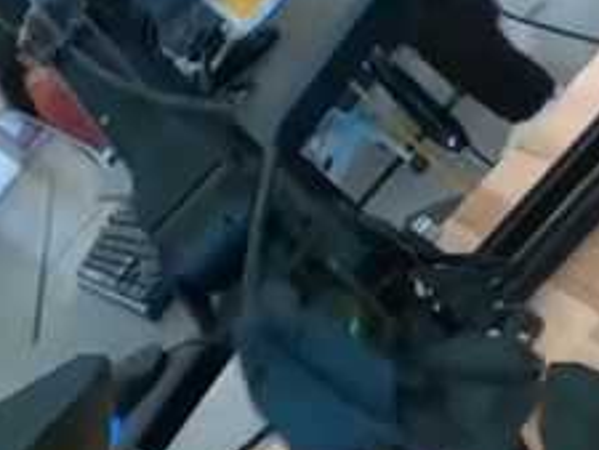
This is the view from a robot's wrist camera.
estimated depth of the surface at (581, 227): 0.670 meters
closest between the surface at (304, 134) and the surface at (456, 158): the surface at (304, 134)
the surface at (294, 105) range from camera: 0.986 meters
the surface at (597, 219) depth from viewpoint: 0.670 meters
